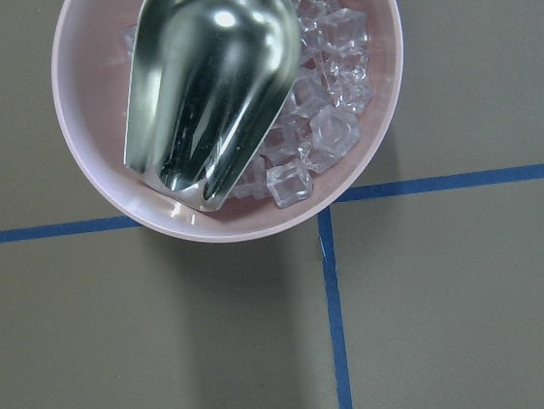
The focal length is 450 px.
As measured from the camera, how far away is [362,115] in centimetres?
28.2

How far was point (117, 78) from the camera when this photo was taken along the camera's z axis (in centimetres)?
30.2

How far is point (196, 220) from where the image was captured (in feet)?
0.924

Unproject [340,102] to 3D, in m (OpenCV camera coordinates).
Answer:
(0.043, -0.064, 0.285)

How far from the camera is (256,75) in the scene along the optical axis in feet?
0.816

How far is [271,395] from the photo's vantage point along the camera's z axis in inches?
13.55

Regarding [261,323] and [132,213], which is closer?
[132,213]

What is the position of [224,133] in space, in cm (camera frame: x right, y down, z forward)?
(-2.8, -4.2, 26.6)

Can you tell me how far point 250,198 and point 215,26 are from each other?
0.107 m

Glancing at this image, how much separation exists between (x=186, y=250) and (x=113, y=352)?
105mm

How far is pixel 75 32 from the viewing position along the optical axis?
272 millimetres

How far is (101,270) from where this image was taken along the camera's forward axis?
36.3 cm

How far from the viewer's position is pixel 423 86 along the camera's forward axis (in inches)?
12.91

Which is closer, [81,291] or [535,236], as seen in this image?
[535,236]

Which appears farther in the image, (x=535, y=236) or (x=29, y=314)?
(x=29, y=314)

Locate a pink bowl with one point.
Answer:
[379,99]

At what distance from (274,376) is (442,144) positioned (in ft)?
0.702

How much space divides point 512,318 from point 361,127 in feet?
0.584
